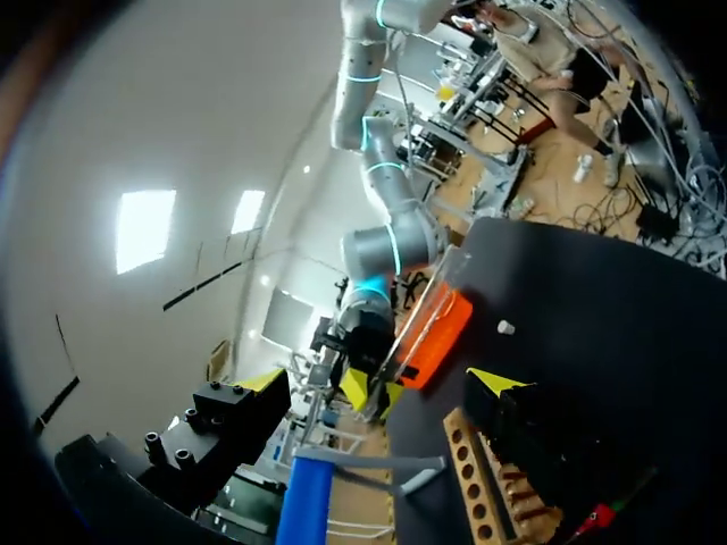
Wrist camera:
Prompt: Find the distance between pixel (551,262) and the camera.
(a) 136.3 cm
(b) 16.8 cm
(c) 67.8 cm
(d) 33.7 cm
Response: (d) 33.7 cm

Prompt: Give the depth of pixel (477,376) relative to the camera.
(a) 9.5 cm
(b) 38.8 cm
(c) 19.2 cm
(d) 78.2 cm
Response: (a) 9.5 cm

Prompt: From this vantage point, how far off is pixel (205,311)?
(a) 1194.0 cm
(b) 561.9 cm
(c) 264.4 cm
(d) 2537.3 cm
Response: (c) 264.4 cm

Prompt: Hey, which is nearer the camera, pixel (375,189) or pixel (478,283)?
(a) pixel (478,283)
(b) pixel (375,189)
Response: (b) pixel (375,189)

Prompt: With pixel (230,154) as zero, what's the depth of pixel (353,437)?
(a) 173.7 cm
(b) 88.6 cm
Response: (b) 88.6 cm

Prompt: Please give distance of pixel (205,311) from pixel (353,437).
(a) 381.6 cm
(b) 178.5 cm
(c) 260.9 cm
Response: (c) 260.9 cm

Prompt: Estimate how far pixel (551,262) lies from pixel (230,154) in the physical scene.
(a) 1122.6 cm
(b) 265.8 cm
(c) 546.3 cm
Response: (b) 265.8 cm

Prompt: I need the actual distance from pixel (375,189) to pixel (477,376), not the on-screen one.
(a) 45.8 cm
(b) 65.7 cm
Response: (a) 45.8 cm

